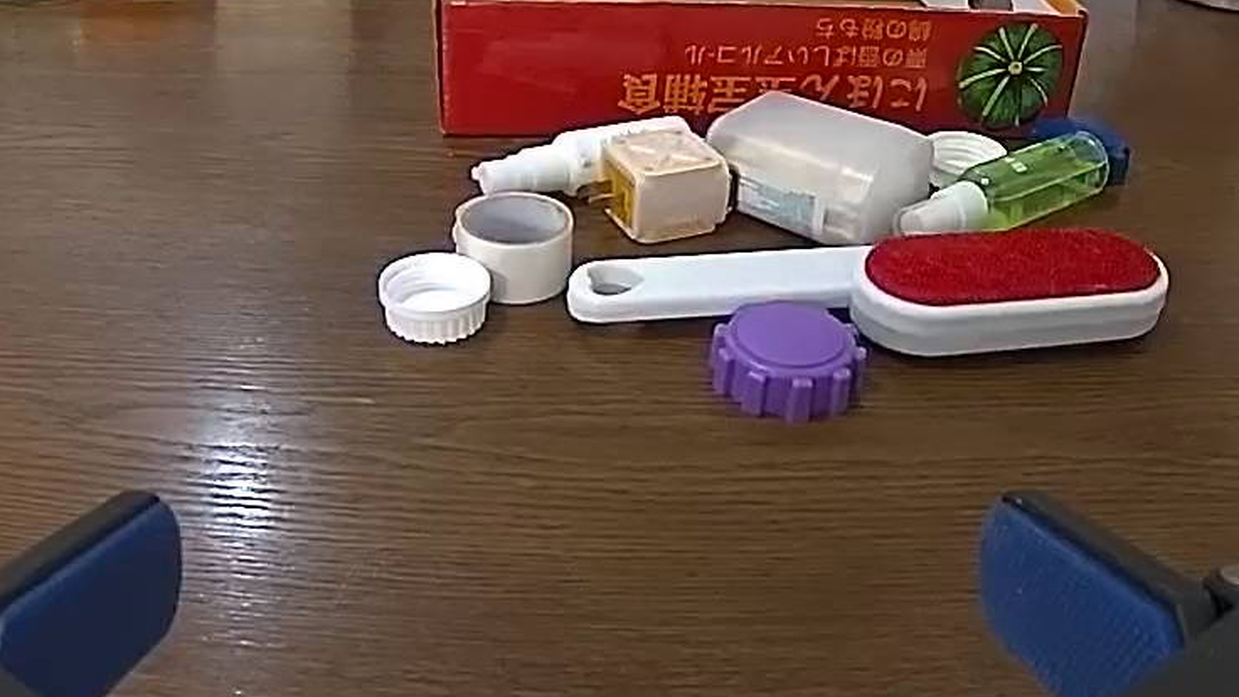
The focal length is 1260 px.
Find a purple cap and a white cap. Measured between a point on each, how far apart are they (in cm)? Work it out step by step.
Purple cap: at (787, 359), depth ≈ 42.2 cm
White cap: at (433, 295), depth ≈ 46.5 cm
Gap across the image ≈ 12.6 cm
Depth gap = 46.5 - 42.2 = 4.3 cm
Total distance = sqrt(gap across the image^2 + depth gap^2) = sqrt(12.6^2 + 4.3^2) = 13.3 cm
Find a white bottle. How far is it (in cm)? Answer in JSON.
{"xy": [820, 164], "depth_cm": 51.7}
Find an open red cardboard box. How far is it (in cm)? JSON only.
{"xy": [728, 63], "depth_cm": 60.2}
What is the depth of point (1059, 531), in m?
0.120
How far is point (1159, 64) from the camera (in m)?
0.752
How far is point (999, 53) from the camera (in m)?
0.608
